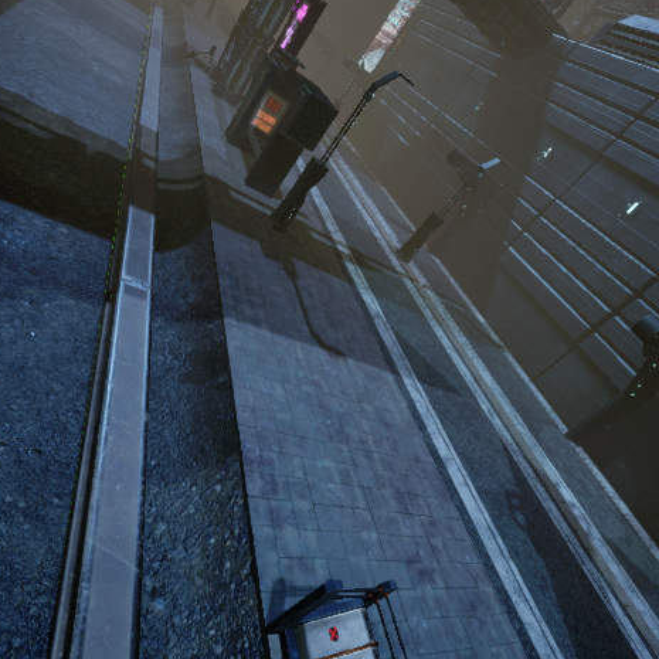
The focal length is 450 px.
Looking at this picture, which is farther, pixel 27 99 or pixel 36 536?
pixel 27 99

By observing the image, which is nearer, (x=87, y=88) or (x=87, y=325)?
(x=87, y=325)

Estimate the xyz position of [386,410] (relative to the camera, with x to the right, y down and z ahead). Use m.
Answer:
(1.28, 1.84, 10.68)

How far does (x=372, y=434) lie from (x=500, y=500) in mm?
3834

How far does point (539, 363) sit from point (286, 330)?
13.4m

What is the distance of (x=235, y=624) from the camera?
5685mm

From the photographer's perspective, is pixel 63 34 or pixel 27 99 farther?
pixel 63 34

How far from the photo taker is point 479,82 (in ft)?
88.4

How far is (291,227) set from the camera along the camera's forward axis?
15.2 meters

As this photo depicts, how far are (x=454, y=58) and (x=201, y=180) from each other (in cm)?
2381

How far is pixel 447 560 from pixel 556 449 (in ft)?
29.5

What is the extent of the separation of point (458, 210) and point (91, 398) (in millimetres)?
22626

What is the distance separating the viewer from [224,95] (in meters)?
22.8

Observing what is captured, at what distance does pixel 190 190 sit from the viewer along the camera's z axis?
44.7 feet

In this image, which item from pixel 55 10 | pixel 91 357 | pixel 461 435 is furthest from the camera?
pixel 55 10

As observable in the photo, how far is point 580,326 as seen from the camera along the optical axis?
18476mm

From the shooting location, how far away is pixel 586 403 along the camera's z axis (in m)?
17.8

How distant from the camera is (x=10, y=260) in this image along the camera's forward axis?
8.26m

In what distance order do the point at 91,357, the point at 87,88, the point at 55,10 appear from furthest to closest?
the point at 55,10, the point at 87,88, the point at 91,357

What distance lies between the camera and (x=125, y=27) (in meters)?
24.8

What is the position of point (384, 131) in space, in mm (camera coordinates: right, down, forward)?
(4056, -14895, 33451)

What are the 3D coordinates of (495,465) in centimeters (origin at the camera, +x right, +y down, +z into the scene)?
(423, 347, 1210)

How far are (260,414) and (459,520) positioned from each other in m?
4.72
